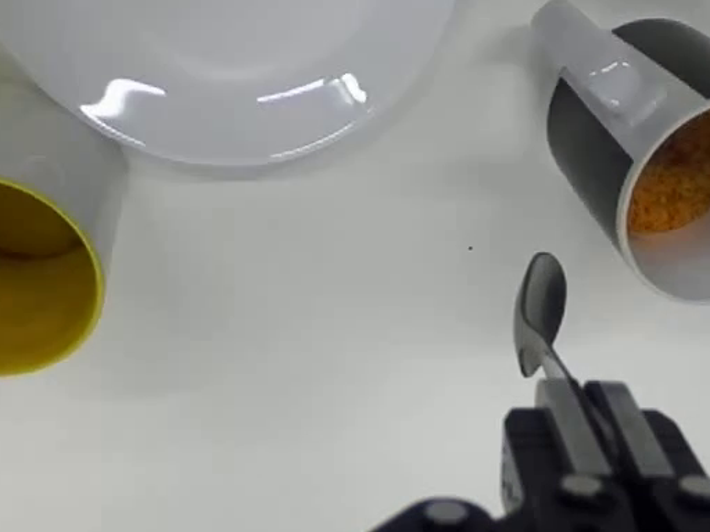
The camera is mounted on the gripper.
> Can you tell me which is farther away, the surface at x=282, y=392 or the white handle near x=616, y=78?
Farther: the surface at x=282, y=392
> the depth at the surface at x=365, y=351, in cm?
It's about 48.8cm away.
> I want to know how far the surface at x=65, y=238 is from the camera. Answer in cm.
Close to 42.9cm.
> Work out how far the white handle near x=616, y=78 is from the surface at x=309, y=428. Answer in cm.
It's about 25.6cm.
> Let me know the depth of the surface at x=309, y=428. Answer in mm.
I'd say 509mm.
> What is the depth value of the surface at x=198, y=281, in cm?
Estimated at 45.6cm.
